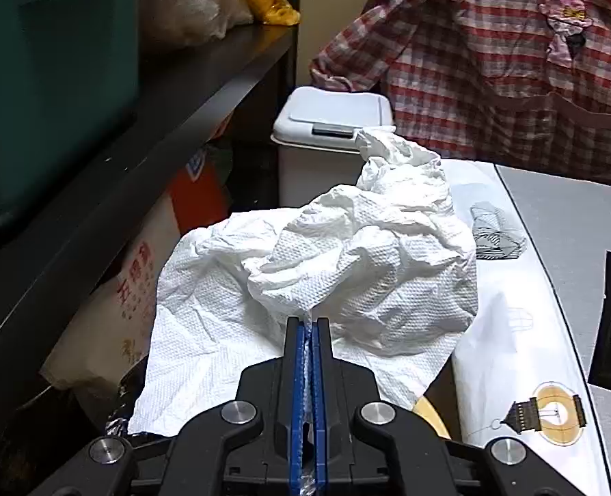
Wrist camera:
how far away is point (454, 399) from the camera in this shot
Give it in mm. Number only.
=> 380
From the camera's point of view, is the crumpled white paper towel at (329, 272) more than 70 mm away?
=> Yep.
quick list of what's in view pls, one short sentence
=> A black gripper with blue-lined fingers, a crumpled white sheet, a white lidded bin, a dark shelf with bags on it, a printed white table covering and a red plaid garment.
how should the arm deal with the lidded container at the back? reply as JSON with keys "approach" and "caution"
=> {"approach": "clear whatever is in front first, then come in from above toward the front edge of the lid", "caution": "keep clear of the shelf on the left and the plaid clothing behind, someone may be wearing it"}
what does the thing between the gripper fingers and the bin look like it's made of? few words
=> Thin, textured paper or soft fabric
